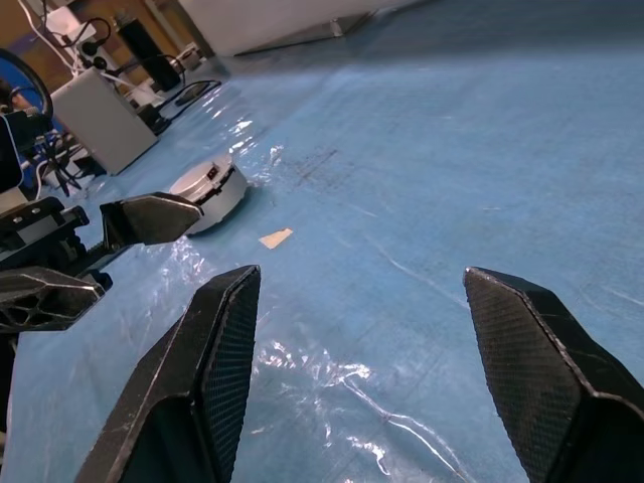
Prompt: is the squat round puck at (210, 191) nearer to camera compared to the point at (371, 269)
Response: No.

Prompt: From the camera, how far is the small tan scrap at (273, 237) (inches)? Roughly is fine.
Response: About 14 in.

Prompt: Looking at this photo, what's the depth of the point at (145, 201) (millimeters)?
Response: About 215 mm.

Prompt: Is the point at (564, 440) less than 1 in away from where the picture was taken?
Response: No.

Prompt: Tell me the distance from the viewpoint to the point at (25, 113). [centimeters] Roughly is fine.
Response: About 21 cm.

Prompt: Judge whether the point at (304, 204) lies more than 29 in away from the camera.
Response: No.

